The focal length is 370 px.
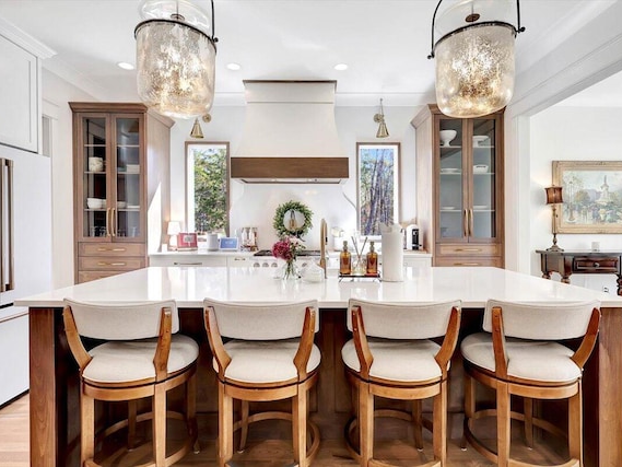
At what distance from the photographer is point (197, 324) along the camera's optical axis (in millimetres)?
1972

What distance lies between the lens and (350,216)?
14.9 ft

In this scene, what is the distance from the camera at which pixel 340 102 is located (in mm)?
4486

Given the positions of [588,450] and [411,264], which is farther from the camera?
[411,264]

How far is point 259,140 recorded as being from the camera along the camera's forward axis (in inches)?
143

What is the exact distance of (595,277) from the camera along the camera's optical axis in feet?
15.2

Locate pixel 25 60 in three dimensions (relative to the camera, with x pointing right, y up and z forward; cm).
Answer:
(-206, 125, 260)

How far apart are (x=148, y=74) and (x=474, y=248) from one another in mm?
3603

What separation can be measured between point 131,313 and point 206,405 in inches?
34.2

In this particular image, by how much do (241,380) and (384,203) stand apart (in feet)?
11.6

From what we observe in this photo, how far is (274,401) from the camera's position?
80.8 inches

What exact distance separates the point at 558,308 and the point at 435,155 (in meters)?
2.84

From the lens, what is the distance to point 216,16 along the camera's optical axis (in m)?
2.78

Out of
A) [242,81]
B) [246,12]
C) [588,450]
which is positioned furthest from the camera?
[242,81]

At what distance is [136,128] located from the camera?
3871mm

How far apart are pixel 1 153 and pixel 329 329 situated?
2397 millimetres

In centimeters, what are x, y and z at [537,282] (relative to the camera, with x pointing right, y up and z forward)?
(129, -28, 211)

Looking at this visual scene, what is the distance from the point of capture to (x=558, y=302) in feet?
5.03

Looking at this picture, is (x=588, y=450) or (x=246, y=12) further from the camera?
(x=246, y=12)

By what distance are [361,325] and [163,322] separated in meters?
0.82

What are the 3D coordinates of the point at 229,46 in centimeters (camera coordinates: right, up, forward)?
(-73, 166, 323)

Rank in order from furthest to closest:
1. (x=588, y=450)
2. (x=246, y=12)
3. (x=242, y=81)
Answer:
1. (x=242, y=81)
2. (x=246, y=12)
3. (x=588, y=450)
